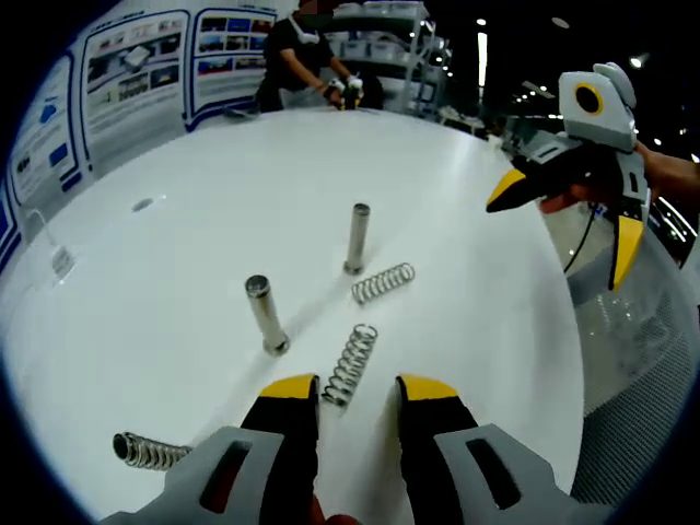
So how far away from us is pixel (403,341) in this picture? 145 mm
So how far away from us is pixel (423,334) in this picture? 150 mm
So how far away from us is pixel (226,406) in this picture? 99 mm
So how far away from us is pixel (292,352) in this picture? 131 mm
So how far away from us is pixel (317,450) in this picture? 91 mm
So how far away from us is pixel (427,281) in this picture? 187 mm
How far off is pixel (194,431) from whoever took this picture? 82 mm
